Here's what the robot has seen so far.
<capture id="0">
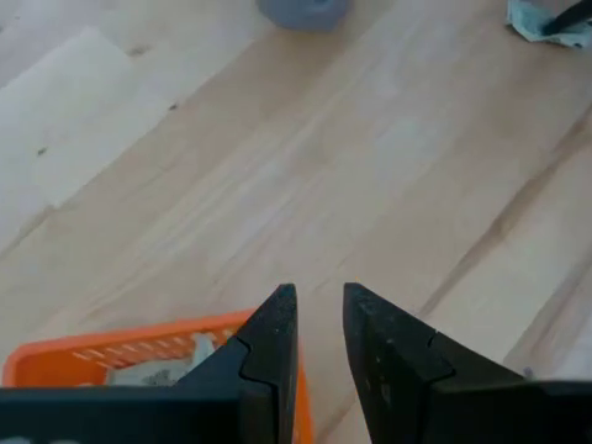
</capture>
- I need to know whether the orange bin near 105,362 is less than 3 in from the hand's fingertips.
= no
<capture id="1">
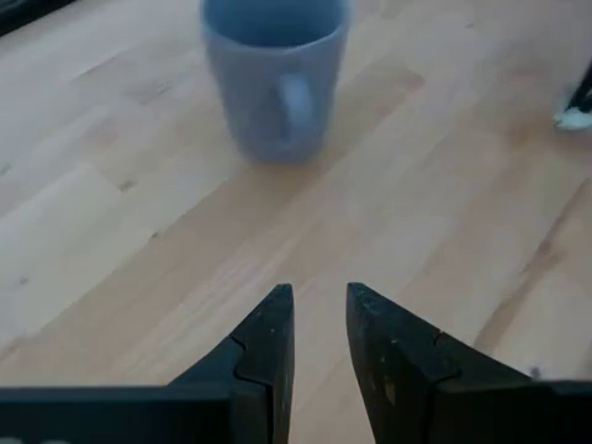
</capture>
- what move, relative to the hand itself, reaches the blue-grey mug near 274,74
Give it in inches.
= 0.5 left, then 2.3 up, then 5.3 forward
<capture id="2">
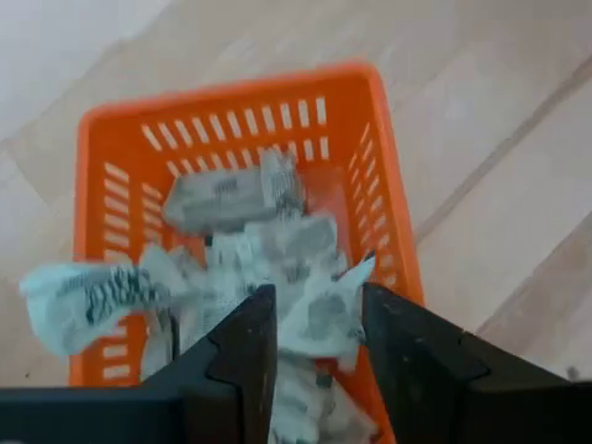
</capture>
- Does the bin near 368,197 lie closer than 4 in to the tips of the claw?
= yes
